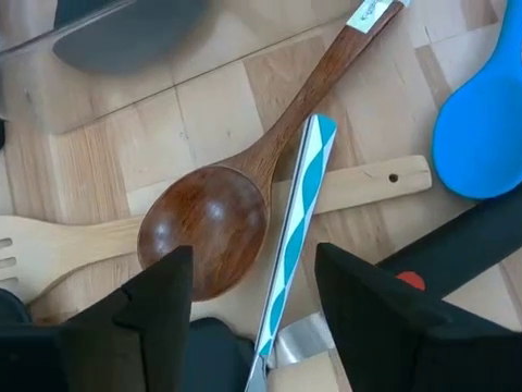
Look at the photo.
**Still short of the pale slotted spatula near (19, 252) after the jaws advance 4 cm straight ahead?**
yes

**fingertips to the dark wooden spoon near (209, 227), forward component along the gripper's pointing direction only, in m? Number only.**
0.050

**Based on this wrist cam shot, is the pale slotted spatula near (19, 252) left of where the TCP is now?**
yes

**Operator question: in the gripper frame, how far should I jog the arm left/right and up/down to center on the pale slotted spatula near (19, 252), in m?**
0.135 to the left, then 0.046 down

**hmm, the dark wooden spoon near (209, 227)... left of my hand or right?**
left

